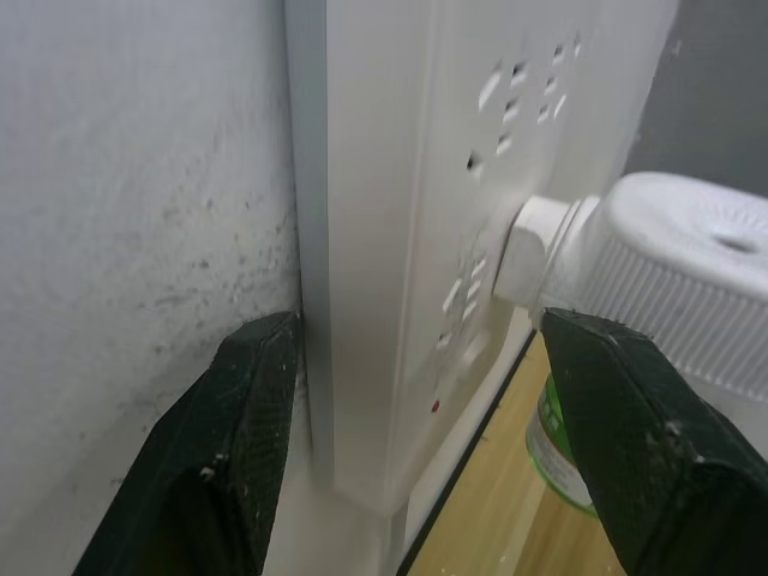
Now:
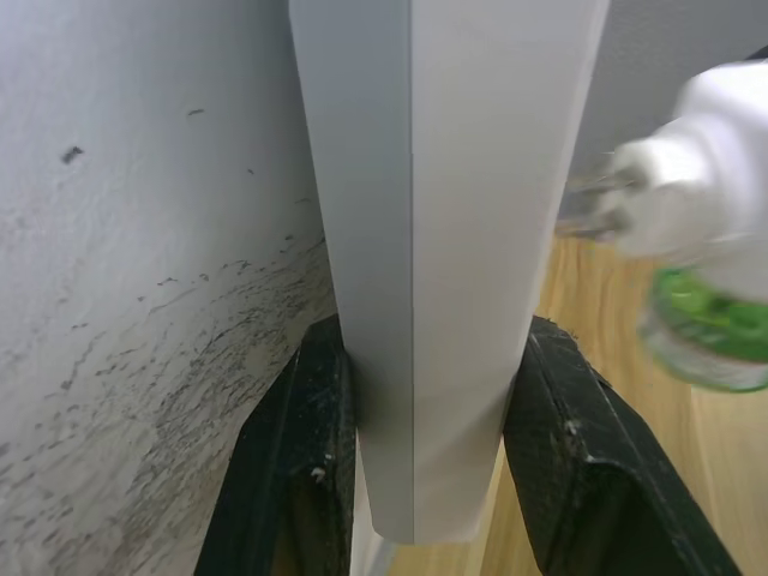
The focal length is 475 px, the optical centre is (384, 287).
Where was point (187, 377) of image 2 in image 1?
moved
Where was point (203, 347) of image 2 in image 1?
moved
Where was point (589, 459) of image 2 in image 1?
on the gripper
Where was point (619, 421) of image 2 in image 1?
on the gripper
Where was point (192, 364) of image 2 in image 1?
moved
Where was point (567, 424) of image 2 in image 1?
on the gripper
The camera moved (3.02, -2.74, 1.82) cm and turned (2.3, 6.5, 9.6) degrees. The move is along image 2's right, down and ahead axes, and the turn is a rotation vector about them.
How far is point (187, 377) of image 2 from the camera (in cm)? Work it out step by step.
Same point in image 1: it moved, so can't triangulate
Depth by eye ~ 8.8 cm
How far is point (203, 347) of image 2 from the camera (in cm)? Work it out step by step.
Same point in image 1: it moved, so can't triangulate
Depth by eye ~ 8.8 cm
